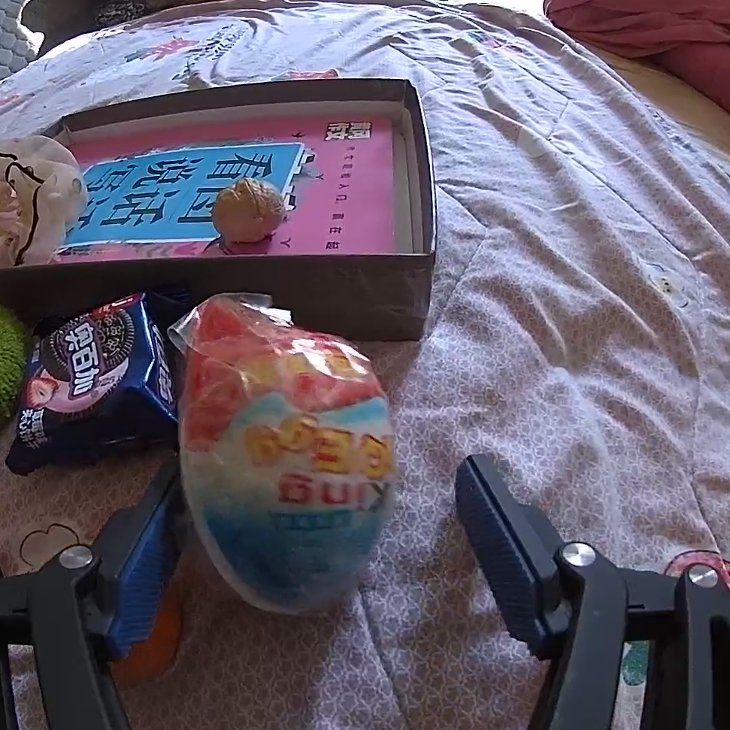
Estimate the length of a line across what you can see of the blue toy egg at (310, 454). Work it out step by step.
Actual span ≈ 4.5 cm
Edge pixels: (180, 454), (394, 454)
Apparent span = 394 − 180 = 214 px
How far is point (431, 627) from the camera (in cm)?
10.0
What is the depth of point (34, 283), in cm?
16.3
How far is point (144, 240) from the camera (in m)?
0.218
